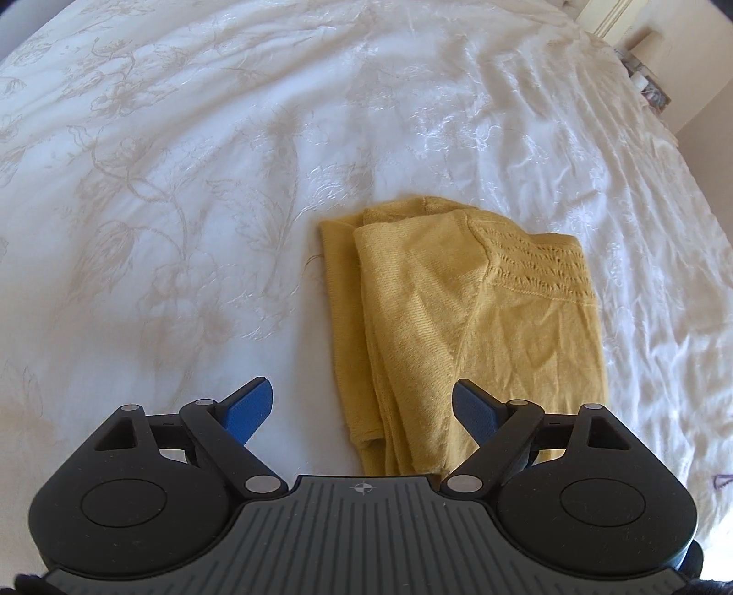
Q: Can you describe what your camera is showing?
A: A black gripper with blue-padded fingers is over a loosely folded mustard-yellow piece of clothing on a white, floral-patterned cover.
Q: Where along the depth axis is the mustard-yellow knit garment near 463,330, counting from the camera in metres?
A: 0.222 m.
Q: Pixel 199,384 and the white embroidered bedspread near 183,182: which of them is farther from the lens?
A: My answer is the white embroidered bedspread near 183,182.
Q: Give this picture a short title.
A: Folded yellow garment and gripper
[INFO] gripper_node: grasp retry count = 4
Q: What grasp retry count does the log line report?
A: 4
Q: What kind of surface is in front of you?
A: A white, floral-patterned bedspread
